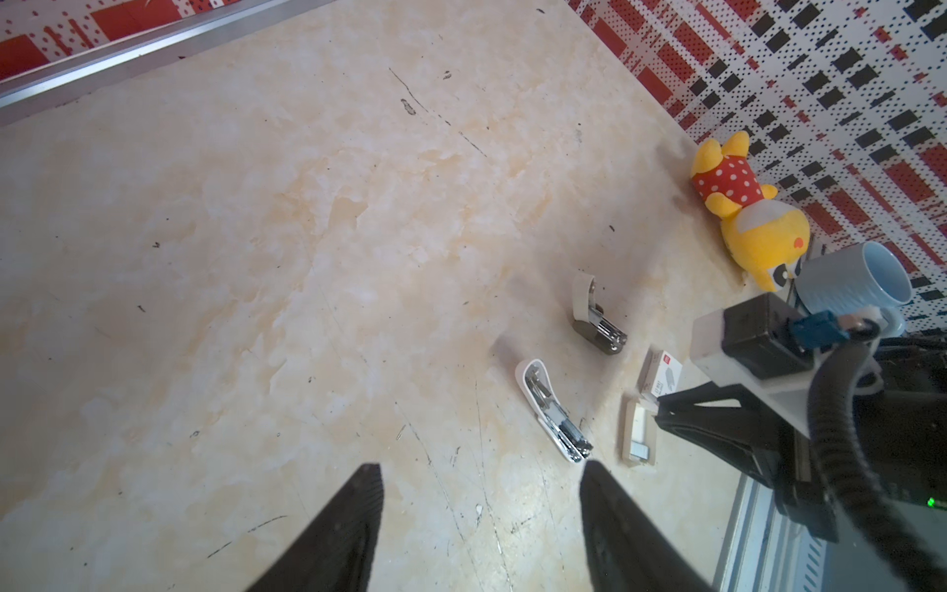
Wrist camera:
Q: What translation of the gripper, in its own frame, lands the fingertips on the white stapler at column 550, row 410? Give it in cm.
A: 6.9 centimeters to the right; 14.8 centimeters down; 17.4 centimeters forward
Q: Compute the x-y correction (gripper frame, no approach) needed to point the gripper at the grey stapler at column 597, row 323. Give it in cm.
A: 12.8 centimeters to the right; 10.1 centimeters down
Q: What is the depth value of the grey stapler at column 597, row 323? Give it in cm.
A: 35.7 centimeters
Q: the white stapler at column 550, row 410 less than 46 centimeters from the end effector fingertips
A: yes
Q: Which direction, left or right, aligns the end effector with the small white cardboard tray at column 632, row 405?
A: right
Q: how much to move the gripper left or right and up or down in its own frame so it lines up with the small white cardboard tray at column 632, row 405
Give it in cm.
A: 16.4 centimeters to the right; 17.3 centimeters down
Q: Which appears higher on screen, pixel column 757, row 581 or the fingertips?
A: the fingertips
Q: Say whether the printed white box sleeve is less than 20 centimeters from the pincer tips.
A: no
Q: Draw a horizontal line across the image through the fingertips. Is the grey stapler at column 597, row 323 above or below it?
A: above
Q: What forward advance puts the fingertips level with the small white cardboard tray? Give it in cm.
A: 20.5 centimeters
